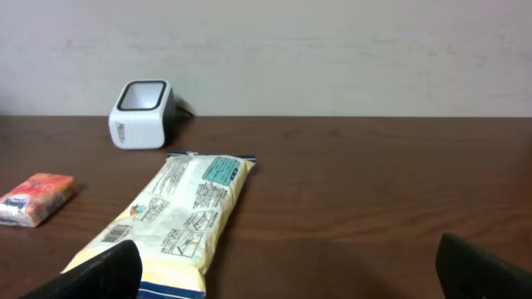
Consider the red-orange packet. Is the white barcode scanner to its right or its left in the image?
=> right
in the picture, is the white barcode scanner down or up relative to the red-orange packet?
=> up
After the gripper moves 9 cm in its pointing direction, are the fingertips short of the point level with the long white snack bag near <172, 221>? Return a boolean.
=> true
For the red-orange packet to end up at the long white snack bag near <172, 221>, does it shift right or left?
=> right
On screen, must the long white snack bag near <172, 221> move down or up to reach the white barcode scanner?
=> up
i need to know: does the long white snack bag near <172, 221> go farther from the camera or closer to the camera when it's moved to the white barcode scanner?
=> farther
